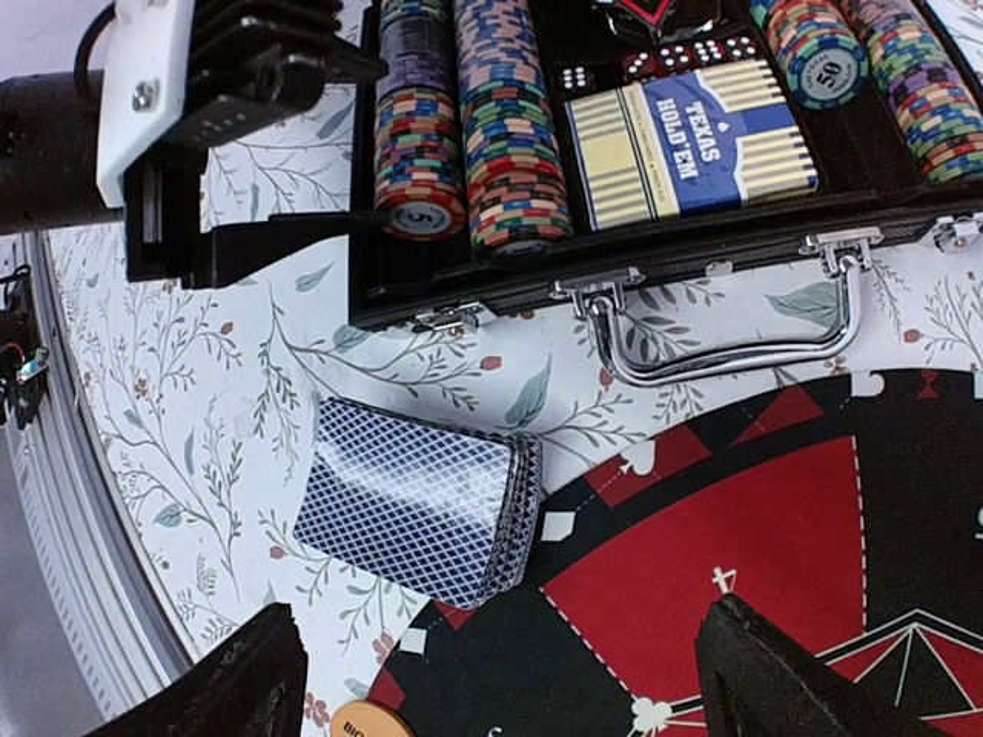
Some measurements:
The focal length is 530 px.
To center on the case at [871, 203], the arm must translate right.
Depth-wise, along the approach, the case lies in front of the fingers by 91 mm.
Aligning the fingers with the case, as seen in the wrist camera, takes a vertical move of 77 mm up.
